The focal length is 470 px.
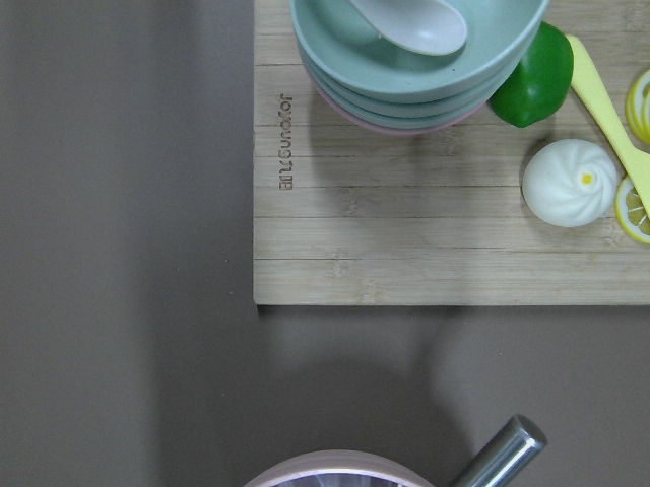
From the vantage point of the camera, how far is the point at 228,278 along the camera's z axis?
1.169ft

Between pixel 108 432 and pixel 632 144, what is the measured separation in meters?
0.442

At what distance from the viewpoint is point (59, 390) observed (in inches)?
14.10

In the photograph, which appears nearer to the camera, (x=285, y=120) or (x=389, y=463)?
(x=389, y=463)

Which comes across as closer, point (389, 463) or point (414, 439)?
point (389, 463)

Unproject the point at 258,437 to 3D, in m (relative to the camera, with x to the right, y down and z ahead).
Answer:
(-0.050, 0.148, 0.354)

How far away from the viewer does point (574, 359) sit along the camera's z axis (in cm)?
34.9

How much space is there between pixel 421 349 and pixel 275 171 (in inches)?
6.77

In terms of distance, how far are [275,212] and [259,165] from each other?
0.121 feet

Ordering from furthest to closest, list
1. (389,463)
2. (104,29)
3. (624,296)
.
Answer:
1. (104,29)
2. (624,296)
3. (389,463)

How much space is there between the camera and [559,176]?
1.017 ft

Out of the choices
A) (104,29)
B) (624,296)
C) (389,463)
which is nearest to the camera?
(389,463)

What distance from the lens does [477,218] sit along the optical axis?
343 mm

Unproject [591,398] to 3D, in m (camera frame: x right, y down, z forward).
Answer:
(0.199, 0.117, 0.348)

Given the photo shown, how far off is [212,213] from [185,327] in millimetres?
89

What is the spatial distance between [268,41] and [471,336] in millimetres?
268

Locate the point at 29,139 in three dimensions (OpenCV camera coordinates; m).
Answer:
(-0.229, -0.080, 0.362)

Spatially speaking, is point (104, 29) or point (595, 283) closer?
point (595, 283)

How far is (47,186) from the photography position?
361mm

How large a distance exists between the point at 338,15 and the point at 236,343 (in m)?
0.239

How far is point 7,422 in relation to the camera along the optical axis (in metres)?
0.359

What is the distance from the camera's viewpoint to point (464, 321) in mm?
351

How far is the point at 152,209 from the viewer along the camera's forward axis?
14.12 inches
